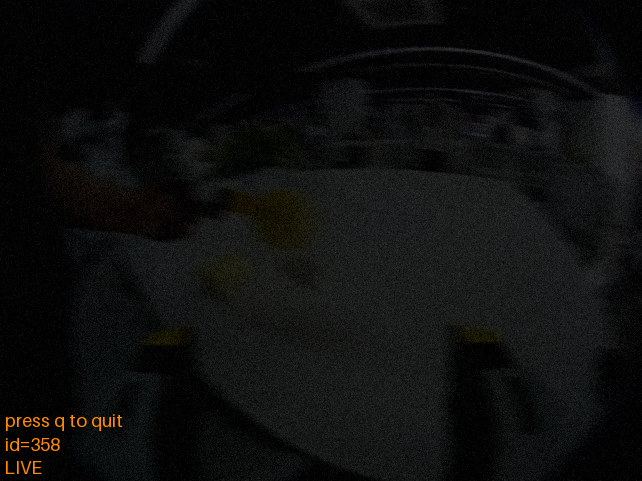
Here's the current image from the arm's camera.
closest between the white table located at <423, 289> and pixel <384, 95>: white table located at <423, 289>
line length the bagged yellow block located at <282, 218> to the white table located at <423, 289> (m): 0.239
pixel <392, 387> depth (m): 0.185
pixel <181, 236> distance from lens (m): 0.283
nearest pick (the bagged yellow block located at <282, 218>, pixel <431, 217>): bagged yellow block located at <282, 218>
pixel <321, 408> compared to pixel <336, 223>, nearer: pixel <321, 408>
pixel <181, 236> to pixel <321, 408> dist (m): 0.304
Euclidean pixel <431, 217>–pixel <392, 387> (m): 0.457
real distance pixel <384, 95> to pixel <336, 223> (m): 6.413
